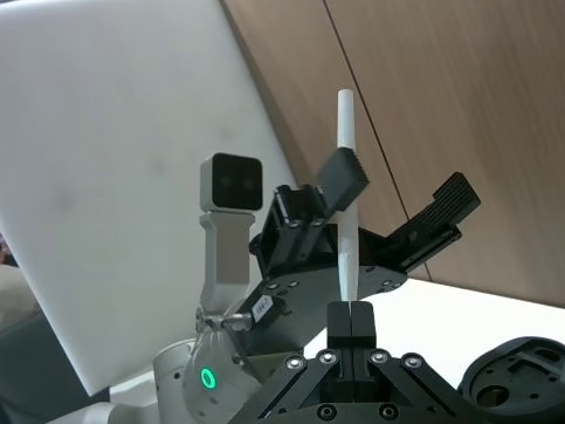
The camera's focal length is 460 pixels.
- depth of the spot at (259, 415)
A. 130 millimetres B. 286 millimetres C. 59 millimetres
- A
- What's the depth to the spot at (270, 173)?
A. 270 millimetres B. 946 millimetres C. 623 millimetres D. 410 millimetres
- B
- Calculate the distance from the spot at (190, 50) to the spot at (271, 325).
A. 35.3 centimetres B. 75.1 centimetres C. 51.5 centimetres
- B
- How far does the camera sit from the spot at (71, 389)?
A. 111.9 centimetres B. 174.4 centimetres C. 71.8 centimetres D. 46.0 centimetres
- B
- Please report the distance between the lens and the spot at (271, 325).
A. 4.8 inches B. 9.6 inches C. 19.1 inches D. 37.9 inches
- B
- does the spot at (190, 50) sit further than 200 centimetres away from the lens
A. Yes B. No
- B
